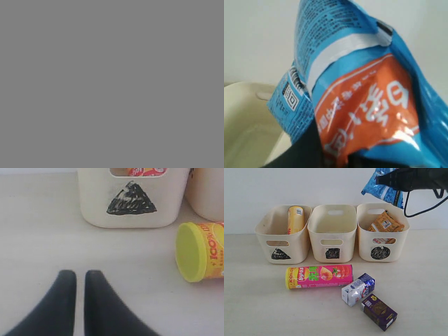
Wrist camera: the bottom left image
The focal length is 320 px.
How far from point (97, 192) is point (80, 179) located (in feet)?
0.14

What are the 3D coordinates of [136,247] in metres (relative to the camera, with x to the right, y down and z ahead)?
(0.035, -0.007, 0.459)

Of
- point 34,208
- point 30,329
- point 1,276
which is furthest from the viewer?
point 34,208

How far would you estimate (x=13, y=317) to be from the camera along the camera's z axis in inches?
13.76

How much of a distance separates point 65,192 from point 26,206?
8.5cm

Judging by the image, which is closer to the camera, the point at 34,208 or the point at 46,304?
the point at 46,304

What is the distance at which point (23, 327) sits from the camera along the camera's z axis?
0.253ft

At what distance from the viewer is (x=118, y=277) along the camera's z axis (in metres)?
0.41

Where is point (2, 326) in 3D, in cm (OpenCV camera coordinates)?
(-11.6, 7.9, 34.0)

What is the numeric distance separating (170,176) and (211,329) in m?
0.20

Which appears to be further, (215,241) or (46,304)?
(215,241)

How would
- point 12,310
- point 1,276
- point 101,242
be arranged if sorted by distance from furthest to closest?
point 101,242 → point 1,276 → point 12,310

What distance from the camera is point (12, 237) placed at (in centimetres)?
46.3

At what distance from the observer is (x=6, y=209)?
0.53 meters

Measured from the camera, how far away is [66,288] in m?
0.10

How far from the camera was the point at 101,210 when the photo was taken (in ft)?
1.47

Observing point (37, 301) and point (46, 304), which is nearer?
point (46, 304)

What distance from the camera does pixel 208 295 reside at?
393 millimetres

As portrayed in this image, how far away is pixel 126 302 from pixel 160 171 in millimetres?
180

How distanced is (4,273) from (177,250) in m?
0.23

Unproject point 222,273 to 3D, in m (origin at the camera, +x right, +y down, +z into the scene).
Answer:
(0.120, 0.022, 0.366)

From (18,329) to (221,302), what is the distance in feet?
1.14

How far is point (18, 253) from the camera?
434 millimetres
